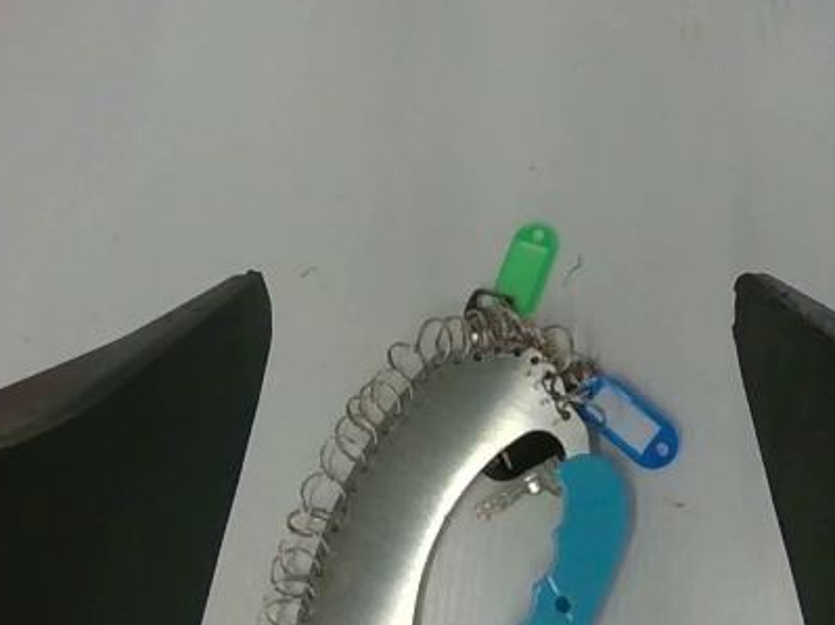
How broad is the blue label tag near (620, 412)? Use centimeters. 2.3 centimetres
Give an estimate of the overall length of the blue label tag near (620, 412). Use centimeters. 4.8 centimetres
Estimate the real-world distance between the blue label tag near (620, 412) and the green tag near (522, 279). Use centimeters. 7.7 centimetres
